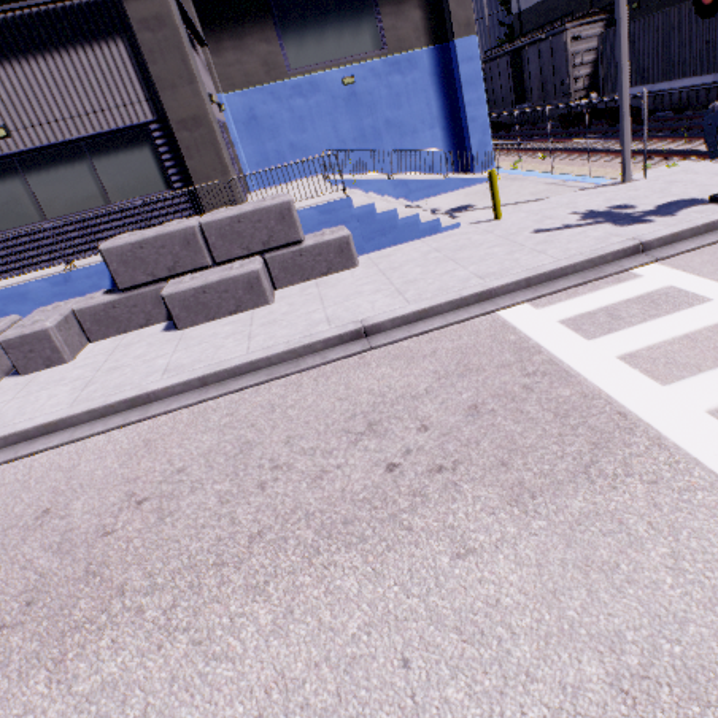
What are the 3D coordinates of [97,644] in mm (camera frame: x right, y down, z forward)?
(-1993, 2210, 4153)

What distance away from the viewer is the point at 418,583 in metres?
3.73

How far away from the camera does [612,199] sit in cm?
1142

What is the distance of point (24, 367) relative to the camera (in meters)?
10.4

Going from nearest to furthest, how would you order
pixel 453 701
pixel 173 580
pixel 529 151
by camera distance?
pixel 453 701, pixel 173 580, pixel 529 151

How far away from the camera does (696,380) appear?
194 inches

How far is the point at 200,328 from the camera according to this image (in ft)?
34.0

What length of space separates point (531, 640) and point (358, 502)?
203 cm

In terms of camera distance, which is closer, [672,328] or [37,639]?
[37,639]

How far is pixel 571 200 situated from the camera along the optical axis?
484 inches

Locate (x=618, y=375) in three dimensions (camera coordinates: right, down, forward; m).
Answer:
(2.92, 0.19, 5.40)

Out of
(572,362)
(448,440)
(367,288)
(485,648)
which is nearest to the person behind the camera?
(485,648)

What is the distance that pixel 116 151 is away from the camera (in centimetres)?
1270

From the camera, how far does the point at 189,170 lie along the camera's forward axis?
12740 mm

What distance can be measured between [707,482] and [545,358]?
2.66m

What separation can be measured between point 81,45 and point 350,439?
37.2 feet

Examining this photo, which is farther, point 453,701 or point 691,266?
point 691,266

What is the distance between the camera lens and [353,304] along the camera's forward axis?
9.27 meters

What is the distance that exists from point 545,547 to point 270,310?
764 cm

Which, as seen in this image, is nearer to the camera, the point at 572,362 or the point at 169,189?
the point at 572,362

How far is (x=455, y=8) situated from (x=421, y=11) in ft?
4.20

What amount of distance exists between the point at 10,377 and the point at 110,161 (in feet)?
18.1

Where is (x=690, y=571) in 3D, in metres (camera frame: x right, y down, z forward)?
(2.21, 1.41, 3.15)
